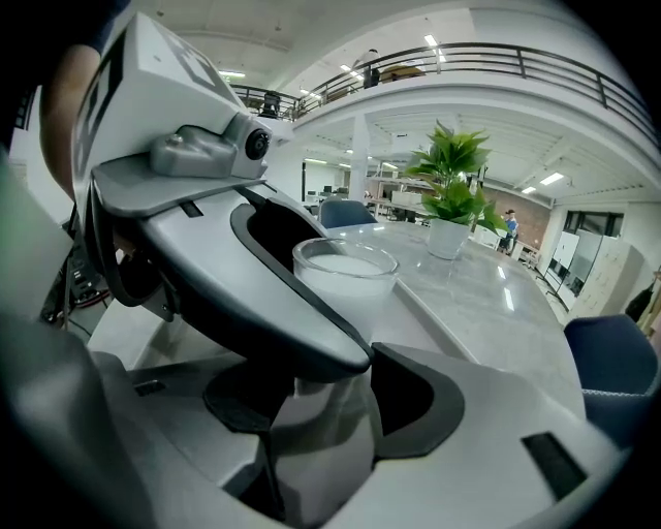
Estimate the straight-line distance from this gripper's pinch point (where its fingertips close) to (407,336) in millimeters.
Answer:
92

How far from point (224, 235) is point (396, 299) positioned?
18.9 centimetres

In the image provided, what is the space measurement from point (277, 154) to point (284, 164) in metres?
0.415

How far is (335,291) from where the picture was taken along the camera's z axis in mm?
85

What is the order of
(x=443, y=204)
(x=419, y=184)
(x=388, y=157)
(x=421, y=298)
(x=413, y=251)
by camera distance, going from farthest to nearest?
(x=388, y=157), (x=419, y=184), (x=413, y=251), (x=443, y=204), (x=421, y=298)

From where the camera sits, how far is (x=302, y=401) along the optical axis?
0.092m

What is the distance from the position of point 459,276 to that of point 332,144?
5409 mm

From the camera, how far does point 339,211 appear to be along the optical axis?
2.296ft

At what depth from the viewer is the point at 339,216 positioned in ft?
2.261

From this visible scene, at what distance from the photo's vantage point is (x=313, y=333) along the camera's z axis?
0.212 feet

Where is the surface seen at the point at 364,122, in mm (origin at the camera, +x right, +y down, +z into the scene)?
(622, -2662, 2246)

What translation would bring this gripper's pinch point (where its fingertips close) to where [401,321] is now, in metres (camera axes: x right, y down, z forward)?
(0.084, 0.007, 0.050)

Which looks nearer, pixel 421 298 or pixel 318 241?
pixel 318 241

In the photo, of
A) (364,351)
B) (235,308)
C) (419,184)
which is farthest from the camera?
(419,184)

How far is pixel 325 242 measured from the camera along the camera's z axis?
3.73 inches

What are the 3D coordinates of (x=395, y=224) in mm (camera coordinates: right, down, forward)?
(320, -206, 727)

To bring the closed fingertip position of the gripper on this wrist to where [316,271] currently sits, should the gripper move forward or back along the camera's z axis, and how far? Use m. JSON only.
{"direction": "back", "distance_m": 0.020}

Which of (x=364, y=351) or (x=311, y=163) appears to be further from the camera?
(x=311, y=163)

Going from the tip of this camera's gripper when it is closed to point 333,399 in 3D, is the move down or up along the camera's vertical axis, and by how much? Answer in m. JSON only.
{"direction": "down", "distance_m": 0.046}

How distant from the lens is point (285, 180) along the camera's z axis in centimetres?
478.2

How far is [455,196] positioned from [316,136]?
197.46 inches

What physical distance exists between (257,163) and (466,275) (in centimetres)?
41.7

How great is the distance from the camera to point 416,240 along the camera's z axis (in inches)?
19.68

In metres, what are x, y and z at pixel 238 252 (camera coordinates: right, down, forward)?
(-0.040, -0.006, 0.061)

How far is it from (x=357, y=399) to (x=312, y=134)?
16.533 ft

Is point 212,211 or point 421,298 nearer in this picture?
point 212,211

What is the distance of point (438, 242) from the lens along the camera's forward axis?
34.8cm
